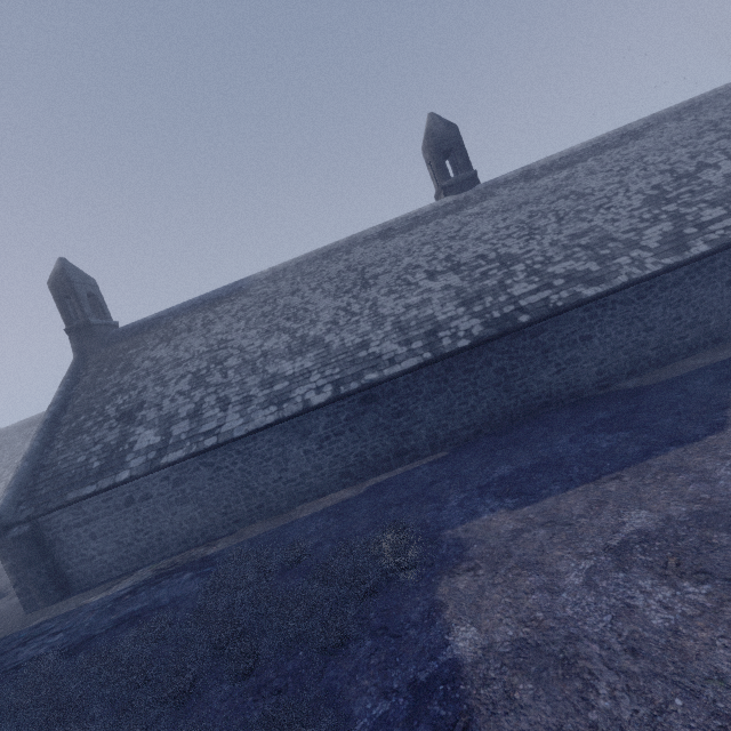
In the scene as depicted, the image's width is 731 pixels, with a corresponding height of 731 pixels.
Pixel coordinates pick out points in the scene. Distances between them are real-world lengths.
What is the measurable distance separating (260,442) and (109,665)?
593 centimetres

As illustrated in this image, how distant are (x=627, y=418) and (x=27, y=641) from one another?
1661 centimetres

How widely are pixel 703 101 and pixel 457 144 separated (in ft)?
37.3

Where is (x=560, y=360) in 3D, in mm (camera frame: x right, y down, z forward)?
(6082, -161, 11414)

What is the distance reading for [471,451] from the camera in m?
10.7

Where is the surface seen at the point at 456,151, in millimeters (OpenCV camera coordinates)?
(4305, -10153, 17328)

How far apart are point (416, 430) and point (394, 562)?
538cm

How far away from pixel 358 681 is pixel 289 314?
12.1m

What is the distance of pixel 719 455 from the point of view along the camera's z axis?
21.0ft

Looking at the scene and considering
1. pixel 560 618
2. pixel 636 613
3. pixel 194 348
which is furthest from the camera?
pixel 194 348

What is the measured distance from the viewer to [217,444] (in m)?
11.5

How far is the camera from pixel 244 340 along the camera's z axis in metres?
14.4

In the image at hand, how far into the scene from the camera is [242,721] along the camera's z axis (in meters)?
4.89

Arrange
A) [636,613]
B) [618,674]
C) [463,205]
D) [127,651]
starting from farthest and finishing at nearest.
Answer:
1. [463,205]
2. [127,651]
3. [636,613]
4. [618,674]

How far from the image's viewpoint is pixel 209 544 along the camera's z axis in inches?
453

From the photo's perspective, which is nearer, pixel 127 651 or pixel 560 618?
pixel 560 618

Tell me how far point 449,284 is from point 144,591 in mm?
13278

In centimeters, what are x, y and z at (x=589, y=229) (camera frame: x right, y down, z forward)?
(816, -496, 1329)

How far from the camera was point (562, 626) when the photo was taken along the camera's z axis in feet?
14.6

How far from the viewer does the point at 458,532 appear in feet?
23.4

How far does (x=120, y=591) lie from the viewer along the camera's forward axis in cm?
1062

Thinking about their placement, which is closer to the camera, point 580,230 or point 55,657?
point 55,657
